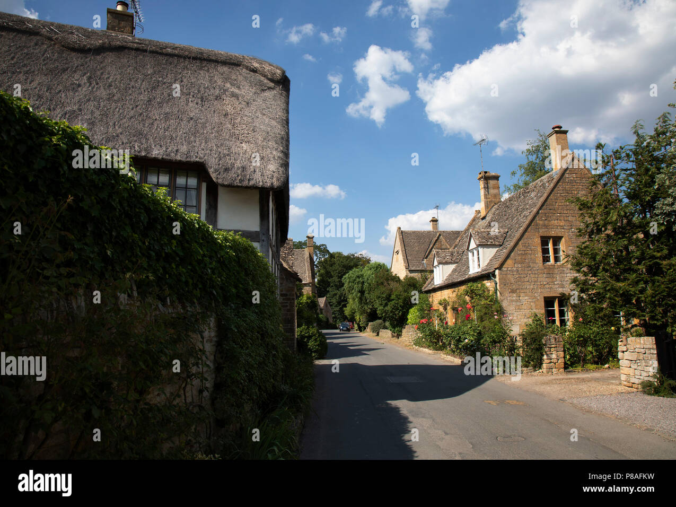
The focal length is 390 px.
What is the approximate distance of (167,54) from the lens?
33.3 ft

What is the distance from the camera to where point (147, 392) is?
301 centimetres

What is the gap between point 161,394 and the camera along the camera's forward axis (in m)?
3.55

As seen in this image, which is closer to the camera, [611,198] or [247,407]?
[247,407]

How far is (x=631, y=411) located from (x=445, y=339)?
36.5 feet

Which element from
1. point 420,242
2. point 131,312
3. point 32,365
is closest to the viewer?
point 32,365

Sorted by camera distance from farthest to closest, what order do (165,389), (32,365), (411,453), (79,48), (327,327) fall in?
(327,327), (79,48), (411,453), (165,389), (32,365)

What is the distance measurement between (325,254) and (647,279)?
2756 inches

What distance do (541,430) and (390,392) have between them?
4.35 m

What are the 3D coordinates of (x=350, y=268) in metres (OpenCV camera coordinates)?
(1.97, 2.38, 63.57)

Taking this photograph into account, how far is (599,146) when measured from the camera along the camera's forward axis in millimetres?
10621

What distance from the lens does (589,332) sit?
1432 cm

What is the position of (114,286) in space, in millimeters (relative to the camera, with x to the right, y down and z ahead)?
(-1495, 218, 2610)

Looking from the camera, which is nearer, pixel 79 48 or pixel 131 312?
pixel 131 312

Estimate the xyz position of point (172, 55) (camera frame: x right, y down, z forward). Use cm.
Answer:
(-432, -515, 1020)

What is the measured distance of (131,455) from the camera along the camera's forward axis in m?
2.56

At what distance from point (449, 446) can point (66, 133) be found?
20.8 ft

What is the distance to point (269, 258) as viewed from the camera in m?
9.77

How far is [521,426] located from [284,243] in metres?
14.2

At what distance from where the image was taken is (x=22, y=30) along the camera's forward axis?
29.0ft

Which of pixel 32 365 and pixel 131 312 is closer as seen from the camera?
pixel 32 365

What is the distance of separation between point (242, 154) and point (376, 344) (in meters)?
21.2

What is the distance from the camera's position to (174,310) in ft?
13.2
